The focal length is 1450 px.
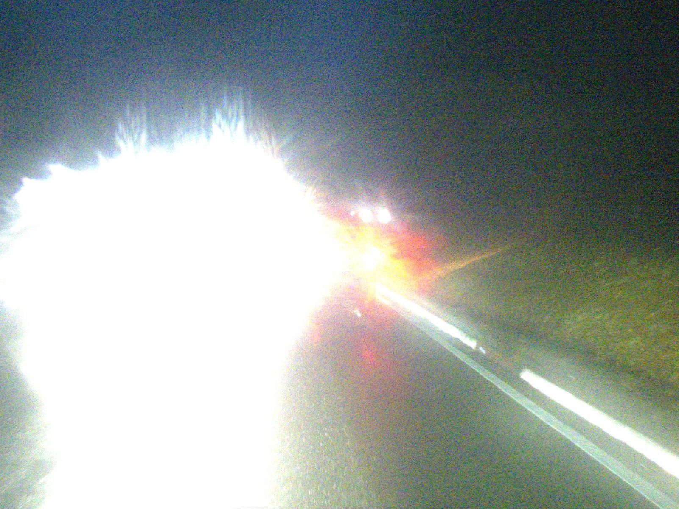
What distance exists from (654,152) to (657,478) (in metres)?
24.4

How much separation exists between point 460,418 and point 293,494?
3.63 metres

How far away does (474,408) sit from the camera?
41.2 feet

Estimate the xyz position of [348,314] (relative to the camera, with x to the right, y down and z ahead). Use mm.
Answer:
(132, 921, 22359)

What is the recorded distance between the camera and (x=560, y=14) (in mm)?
37763

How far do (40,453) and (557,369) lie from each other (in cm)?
621

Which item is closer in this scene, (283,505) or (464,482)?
(283,505)

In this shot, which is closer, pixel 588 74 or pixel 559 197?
pixel 588 74

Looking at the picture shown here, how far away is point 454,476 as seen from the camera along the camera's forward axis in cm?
891

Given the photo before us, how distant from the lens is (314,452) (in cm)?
981

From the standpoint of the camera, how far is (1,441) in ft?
32.7

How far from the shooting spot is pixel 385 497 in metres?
8.32

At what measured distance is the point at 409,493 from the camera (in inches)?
333

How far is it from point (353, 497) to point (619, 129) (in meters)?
25.4

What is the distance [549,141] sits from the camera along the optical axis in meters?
42.3

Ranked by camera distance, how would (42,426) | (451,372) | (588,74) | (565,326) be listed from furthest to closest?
1. (588,74)
2. (565,326)
3. (451,372)
4. (42,426)

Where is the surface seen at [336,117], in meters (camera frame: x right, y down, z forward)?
(-0.15, -7.18, 76.66)

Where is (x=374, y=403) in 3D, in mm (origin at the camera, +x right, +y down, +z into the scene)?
(298, 1275, 12515)

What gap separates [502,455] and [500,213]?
4168 cm

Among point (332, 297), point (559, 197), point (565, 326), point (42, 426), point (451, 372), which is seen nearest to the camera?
point (42, 426)

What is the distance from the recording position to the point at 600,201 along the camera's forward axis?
33703mm

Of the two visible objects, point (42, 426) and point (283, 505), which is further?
point (42, 426)

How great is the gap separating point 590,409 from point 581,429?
1.13ft
